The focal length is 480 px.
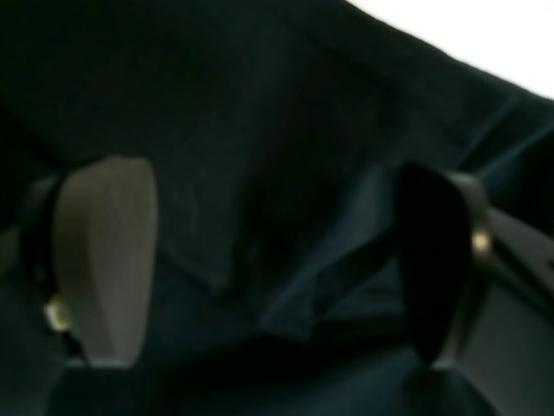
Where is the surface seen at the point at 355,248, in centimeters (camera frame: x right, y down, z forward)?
(2.4, 1.3, 14.7)

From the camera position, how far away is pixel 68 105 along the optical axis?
0.439ft

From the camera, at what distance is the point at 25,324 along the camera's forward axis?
0.075 meters

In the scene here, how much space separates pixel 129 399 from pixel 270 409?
0.043 metres

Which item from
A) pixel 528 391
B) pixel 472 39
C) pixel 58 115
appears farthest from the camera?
pixel 472 39

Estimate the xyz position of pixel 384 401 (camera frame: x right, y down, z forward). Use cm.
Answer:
(3.6, 6.6, 16.2)

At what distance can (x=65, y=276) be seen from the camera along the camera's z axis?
0.244 ft

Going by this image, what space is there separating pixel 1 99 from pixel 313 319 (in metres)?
0.112

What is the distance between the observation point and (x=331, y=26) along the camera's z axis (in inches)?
6.07

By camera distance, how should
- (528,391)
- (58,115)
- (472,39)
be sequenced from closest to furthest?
(528,391), (58,115), (472,39)

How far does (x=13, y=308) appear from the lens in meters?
0.072

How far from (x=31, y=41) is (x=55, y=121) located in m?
0.022

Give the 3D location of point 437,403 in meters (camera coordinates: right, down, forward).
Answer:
(0.055, 0.067, 0.165)

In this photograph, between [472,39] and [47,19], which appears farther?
[472,39]

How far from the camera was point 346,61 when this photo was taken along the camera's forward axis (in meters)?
0.150

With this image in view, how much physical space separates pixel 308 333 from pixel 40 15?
0.402 ft

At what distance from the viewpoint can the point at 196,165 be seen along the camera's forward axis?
144 mm

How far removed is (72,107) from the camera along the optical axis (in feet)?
0.440

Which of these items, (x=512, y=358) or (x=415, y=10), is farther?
(x=415, y=10)

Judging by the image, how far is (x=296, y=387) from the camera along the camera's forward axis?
0.152m

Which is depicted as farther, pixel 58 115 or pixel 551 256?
pixel 58 115

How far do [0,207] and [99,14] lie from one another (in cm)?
6.0

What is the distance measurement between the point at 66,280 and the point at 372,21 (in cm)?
12.4
